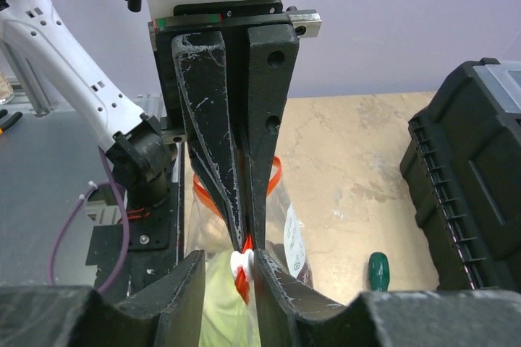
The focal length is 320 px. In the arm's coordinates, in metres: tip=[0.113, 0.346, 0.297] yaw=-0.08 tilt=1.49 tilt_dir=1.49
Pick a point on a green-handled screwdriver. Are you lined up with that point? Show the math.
Green-handled screwdriver: at (377, 263)
Going straight down, the gripper lands at: (228, 328)
Error right in the image ≈ 0.202 m
Error up in the image ≈ 0.128 m
Image right, in the arm's axes = (cos(yaw), sin(yaw)) = (cos(-0.08), sin(-0.08)) = (0.997, -0.080)
Image up, in the arm's axes = (-sin(yaw), cos(yaw)) = (0.080, 0.997)
Move = error right * image right + error up * image up = 0.202 * (0.997, -0.080) + 0.128 * (0.080, 0.997) = (0.212, 0.111) m
Target = tip + move = (0.113, 0.346) + (0.212, 0.111) = (0.325, 0.457) m
Length of the move = sqrt(0.212^2 + 0.111^2) = 0.239 m
Lined up (within 0.02 m)? 0.239 >= 0.02, so no
